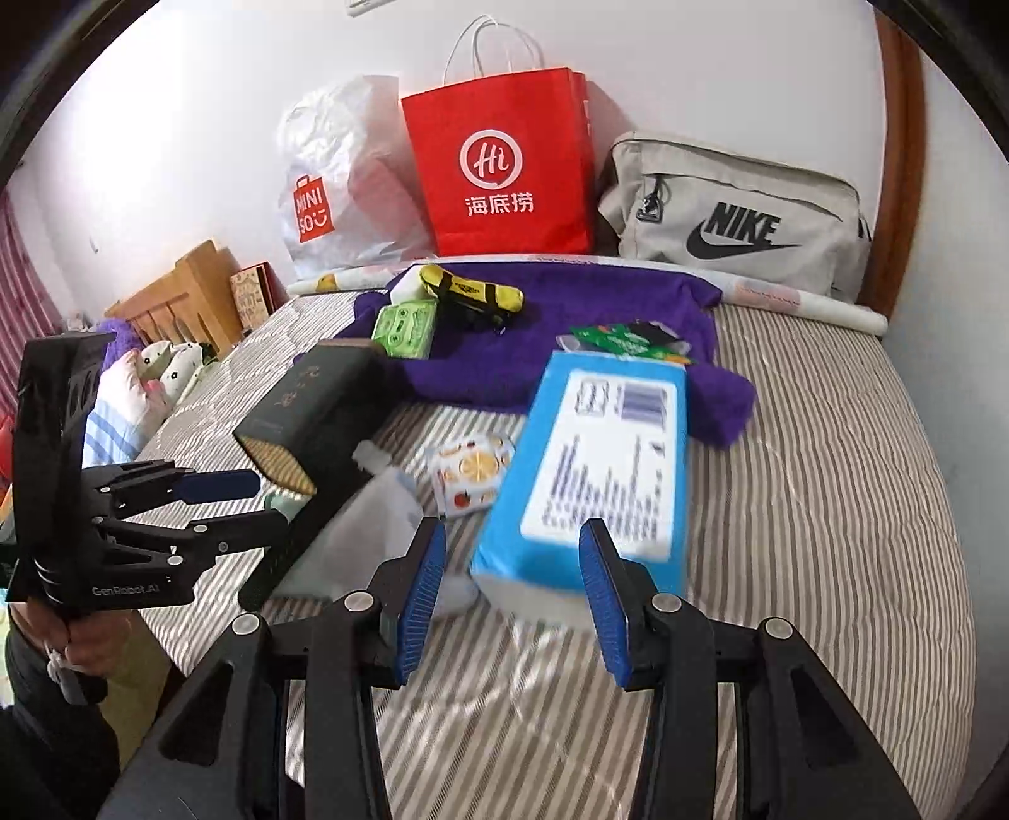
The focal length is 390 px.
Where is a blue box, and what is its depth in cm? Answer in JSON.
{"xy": [600, 454], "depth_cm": 18.4}
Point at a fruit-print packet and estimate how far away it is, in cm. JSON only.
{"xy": [471, 474], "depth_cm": 25.9}
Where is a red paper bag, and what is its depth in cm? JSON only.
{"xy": [506, 170], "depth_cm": 41.7}
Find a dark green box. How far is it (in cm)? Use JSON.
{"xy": [308, 402], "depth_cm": 24.3}
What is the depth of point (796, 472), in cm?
22.5
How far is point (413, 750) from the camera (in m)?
0.141
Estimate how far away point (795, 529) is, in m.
0.195
